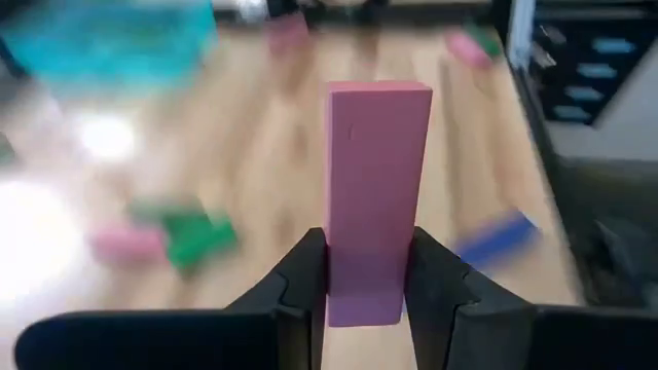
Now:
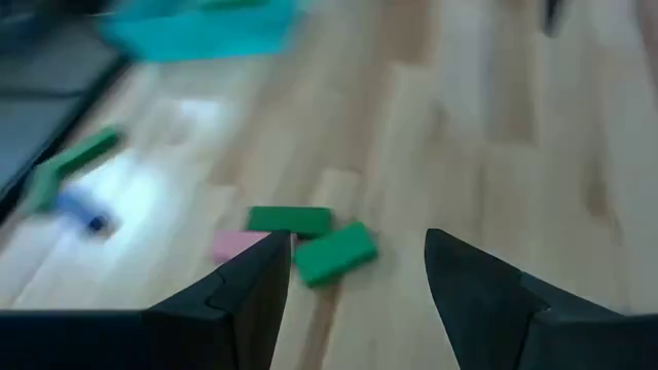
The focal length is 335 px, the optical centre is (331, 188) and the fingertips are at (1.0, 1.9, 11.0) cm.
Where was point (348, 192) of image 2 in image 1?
[218, 195]
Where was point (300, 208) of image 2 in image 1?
[176, 206]
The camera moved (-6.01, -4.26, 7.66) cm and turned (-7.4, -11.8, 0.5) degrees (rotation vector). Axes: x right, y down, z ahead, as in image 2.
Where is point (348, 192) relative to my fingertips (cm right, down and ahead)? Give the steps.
In image 1: (218, 195)
Lens distortion: small
Corrected for the turn = (218, 195) rotated by (7.4, 11.8, -0.5) degrees = (290, 153)
Shift in x = 290 - 348 = -58 px
Pixels from centre = 290 - 331 = -41 px
Depth = (focal length * move right - pixels from centre * move ahead) / shift = (335 * (-6.01) - (-41) * 7.66) / (-58) = (-2013.35 - (-314.06)) / (-58) = -1699.29 / (-58) = 29.3 cm
Right of the camera = (x - centre x) * depth / focal length = (348 - 331) * 29.3 / 335 = 1.5 cm
Down from the camera = (y - centre y) * depth / focal length = (192 - 188) * 29.3 / 335 = 0.3 cm
From the fingertips = (right, down, depth) - fingertips = (1.5, 0.3, 29.3) - (1.0, 1.9, 11.0) = (0.5, -1.6, 18.3) cm
Is that point where the fingertips would close? no
